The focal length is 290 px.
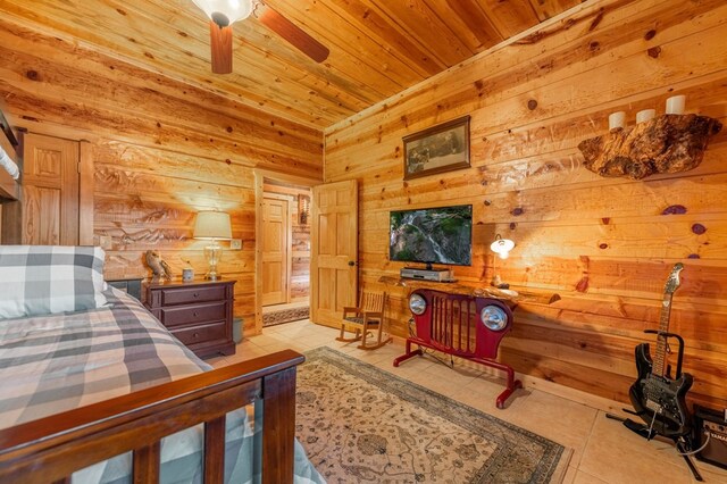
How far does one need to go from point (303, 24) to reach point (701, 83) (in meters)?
2.64

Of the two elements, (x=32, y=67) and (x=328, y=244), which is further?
(x=328, y=244)

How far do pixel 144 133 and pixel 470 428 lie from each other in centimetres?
374

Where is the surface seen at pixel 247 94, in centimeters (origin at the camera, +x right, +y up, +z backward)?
(-134, 169, -339)

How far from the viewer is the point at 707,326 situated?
67.2 inches

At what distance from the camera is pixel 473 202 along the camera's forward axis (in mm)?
2703

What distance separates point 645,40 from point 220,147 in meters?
3.76

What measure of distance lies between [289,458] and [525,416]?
1808 mm

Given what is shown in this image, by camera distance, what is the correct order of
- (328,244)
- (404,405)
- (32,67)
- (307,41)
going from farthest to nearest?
(328,244) > (32,67) > (404,405) > (307,41)

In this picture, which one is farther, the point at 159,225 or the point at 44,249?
the point at 159,225

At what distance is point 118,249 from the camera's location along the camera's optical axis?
2770mm

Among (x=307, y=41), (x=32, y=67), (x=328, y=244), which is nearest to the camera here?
(x=307, y=41)

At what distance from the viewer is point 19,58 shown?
2367 millimetres

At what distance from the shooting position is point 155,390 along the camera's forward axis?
616 millimetres

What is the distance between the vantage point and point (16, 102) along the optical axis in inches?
92.6

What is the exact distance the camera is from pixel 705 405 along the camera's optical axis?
1.69m

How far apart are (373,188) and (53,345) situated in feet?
9.88

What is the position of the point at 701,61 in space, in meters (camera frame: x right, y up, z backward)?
(1.98, 1.05, -1.73)

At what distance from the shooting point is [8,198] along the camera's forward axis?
222 cm

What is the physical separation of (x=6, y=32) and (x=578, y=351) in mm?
5001

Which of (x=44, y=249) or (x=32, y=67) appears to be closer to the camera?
(x=44, y=249)

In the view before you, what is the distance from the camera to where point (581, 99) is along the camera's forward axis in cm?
213

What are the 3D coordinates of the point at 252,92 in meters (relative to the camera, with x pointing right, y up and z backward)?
(-1.25, 1.69, -3.33)
